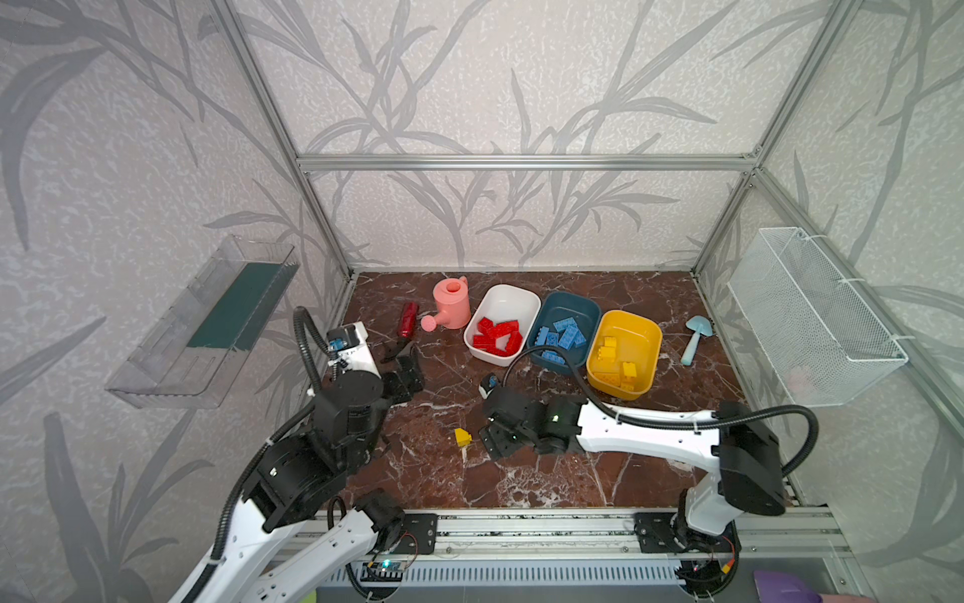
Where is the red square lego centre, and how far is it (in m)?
(485, 325), 1.040 m
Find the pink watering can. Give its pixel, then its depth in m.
(451, 294), 1.012 m
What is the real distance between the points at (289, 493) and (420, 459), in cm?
48.1
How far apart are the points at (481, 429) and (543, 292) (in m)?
0.57
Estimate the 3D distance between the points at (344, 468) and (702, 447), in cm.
42.3
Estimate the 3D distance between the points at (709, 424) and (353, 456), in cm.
44.4
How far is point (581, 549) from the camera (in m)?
0.74
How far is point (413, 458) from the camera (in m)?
0.85
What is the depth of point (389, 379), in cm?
53.5
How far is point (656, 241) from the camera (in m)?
1.20
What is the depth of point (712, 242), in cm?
115.7
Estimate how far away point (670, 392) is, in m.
0.96
